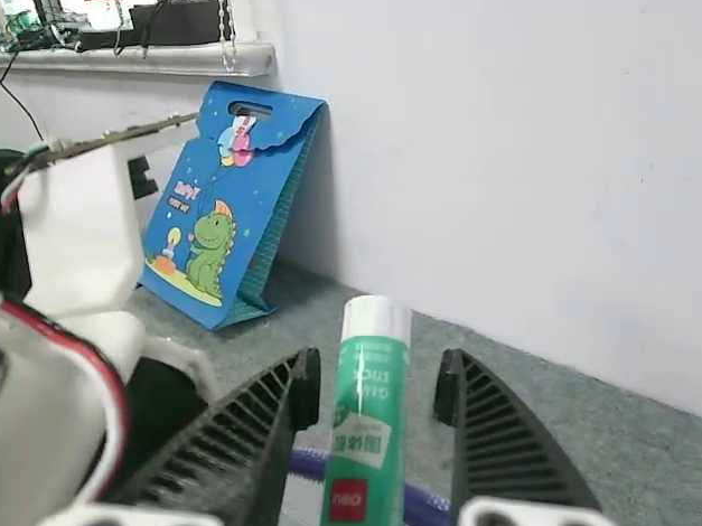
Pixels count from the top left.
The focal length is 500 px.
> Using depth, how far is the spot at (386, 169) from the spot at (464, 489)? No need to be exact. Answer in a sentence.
It comes to 46 cm.
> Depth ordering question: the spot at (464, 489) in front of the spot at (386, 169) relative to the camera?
Yes.
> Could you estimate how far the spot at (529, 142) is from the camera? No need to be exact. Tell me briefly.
Looks like 41 cm.
